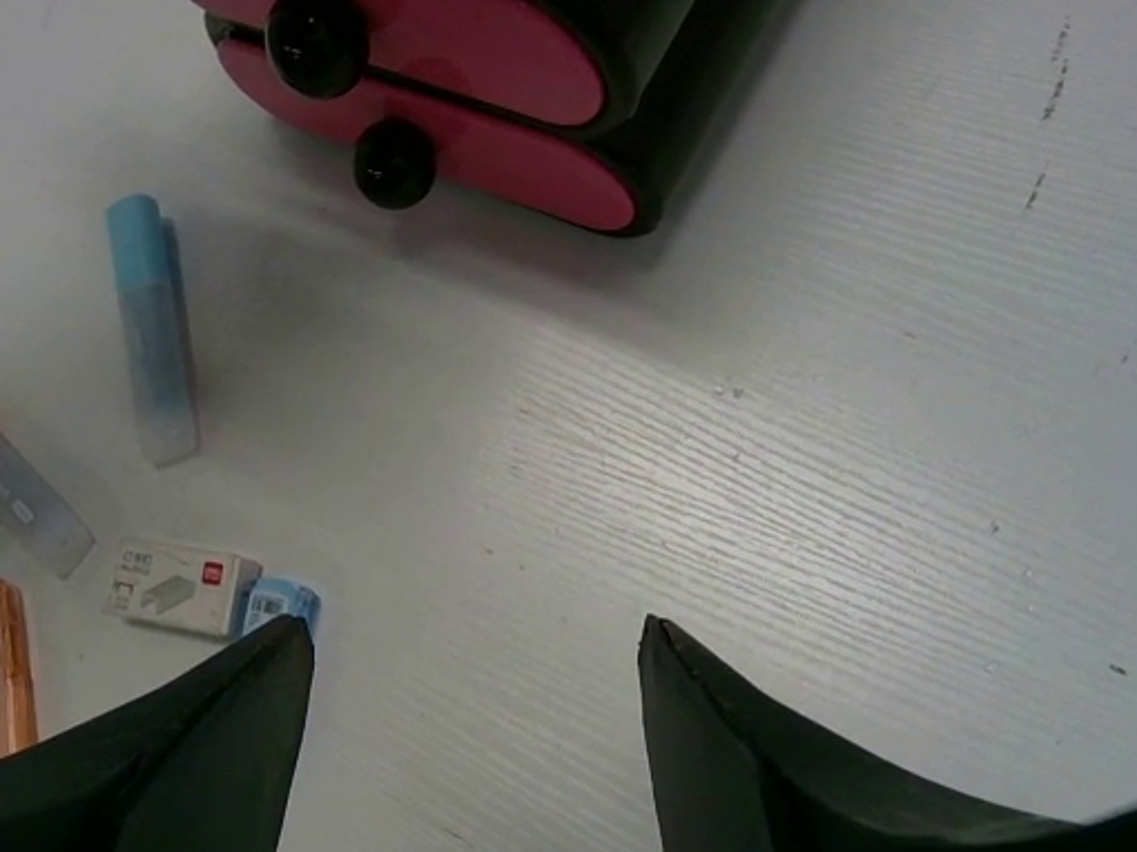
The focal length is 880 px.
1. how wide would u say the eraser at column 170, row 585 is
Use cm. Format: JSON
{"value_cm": 3.0}
